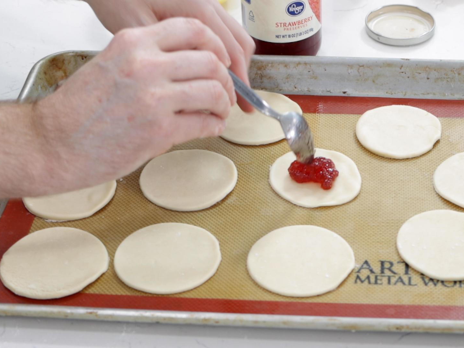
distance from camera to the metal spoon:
66.4 cm
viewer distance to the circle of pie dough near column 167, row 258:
63.4 cm
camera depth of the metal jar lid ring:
87.0 cm
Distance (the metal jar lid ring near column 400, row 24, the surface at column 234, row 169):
27.0 cm
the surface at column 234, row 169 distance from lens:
70.0 cm
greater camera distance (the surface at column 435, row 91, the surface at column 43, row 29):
the surface at column 43, row 29
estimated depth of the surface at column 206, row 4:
66.9 cm
